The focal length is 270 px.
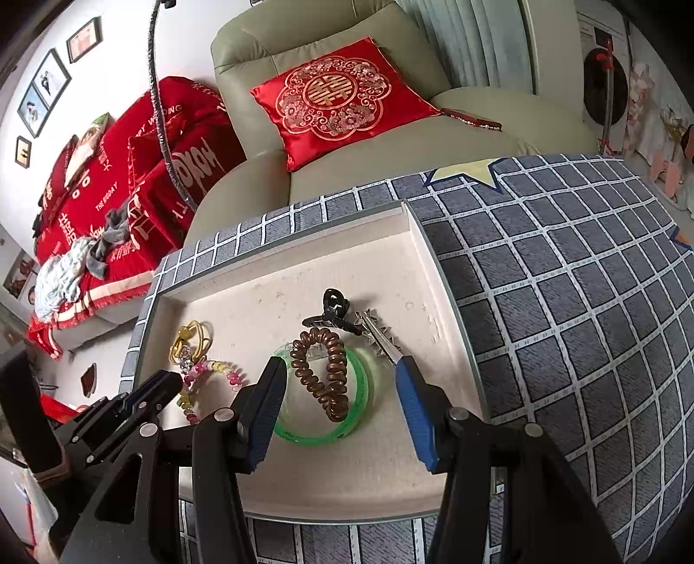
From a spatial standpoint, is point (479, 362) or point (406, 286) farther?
point (406, 286)

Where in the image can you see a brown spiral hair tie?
(323, 369)

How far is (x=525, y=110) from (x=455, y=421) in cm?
69.2

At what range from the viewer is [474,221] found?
0.211m

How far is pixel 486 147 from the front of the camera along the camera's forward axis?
0.386 metres

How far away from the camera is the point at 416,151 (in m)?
0.450

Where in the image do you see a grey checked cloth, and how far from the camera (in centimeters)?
[564, 303], 14.4 centimeters

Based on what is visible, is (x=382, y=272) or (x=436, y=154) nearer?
(x=382, y=272)

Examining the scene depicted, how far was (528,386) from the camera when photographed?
129mm

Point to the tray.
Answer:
[446, 303]

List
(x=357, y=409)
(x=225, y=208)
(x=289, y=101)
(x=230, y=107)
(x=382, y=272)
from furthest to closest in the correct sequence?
(x=230, y=107) > (x=289, y=101) > (x=225, y=208) > (x=382, y=272) > (x=357, y=409)

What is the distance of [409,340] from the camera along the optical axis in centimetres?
17.4

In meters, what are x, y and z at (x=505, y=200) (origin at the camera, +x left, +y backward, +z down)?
(-0.161, -0.212, -0.093)

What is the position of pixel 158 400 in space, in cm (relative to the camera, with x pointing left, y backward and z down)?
(13.5, -15.5, 7.8)

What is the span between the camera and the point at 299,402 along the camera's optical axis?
174 mm

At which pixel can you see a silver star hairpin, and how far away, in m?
[378, 349], 0.177 m

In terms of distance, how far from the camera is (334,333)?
168 mm

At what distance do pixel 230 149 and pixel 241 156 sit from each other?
0.232 ft

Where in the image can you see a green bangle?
[359, 408]

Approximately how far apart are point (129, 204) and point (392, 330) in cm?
83.6

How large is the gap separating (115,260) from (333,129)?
38.46 inches

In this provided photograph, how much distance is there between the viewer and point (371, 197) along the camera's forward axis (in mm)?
274
